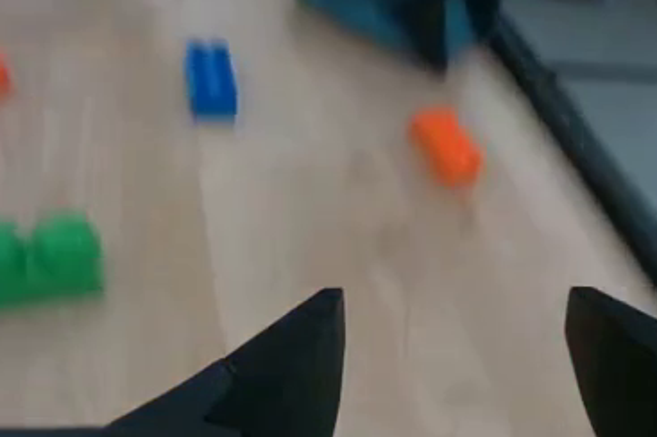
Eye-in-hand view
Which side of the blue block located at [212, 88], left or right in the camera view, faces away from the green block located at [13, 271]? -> Right.
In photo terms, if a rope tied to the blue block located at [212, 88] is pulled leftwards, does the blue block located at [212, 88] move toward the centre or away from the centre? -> Away from the centre.
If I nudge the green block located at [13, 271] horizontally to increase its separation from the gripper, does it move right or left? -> Left.
